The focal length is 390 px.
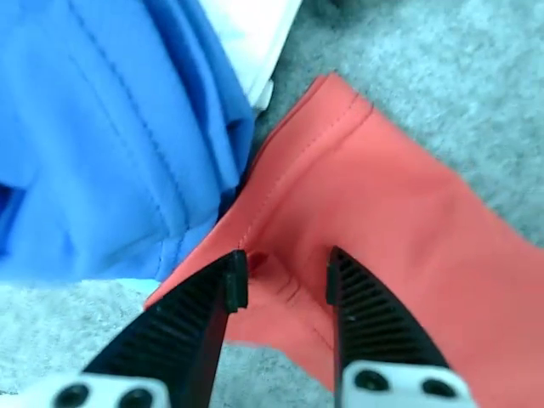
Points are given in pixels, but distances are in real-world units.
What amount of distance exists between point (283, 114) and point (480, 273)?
9.7 centimetres

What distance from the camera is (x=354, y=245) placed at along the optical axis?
14.3cm

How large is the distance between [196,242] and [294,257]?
39 millimetres

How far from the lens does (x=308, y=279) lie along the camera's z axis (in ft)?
0.483

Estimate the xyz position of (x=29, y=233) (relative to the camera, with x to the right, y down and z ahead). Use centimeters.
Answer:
(-5.8, 0.8, 9.7)

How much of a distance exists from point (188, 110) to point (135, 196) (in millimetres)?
24

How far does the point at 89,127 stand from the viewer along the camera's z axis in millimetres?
76

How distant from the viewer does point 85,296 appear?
194 millimetres

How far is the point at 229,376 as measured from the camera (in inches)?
8.43

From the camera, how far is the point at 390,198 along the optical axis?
13.6 centimetres

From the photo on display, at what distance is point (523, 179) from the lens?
140 mm

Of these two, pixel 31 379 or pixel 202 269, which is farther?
pixel 31 379

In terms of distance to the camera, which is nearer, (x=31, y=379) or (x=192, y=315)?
(x=192, y=315)

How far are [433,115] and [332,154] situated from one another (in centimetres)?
3.7

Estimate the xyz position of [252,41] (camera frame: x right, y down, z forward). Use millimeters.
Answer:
(-2, -33, 81)

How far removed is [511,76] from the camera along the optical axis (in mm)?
121

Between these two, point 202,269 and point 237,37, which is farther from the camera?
point 202,269
